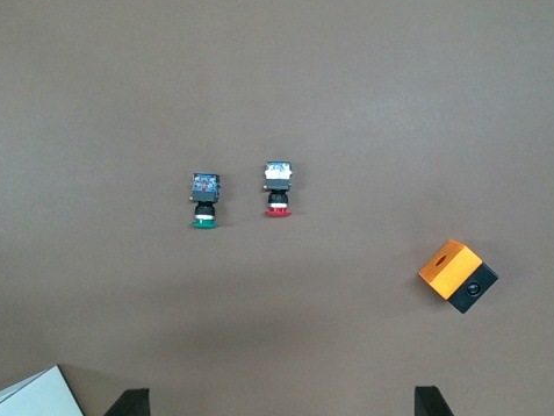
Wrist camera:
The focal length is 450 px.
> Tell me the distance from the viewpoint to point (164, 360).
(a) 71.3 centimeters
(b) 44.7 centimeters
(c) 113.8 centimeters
a
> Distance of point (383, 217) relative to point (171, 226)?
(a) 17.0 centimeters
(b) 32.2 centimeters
b
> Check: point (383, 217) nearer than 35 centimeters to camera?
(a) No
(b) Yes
a
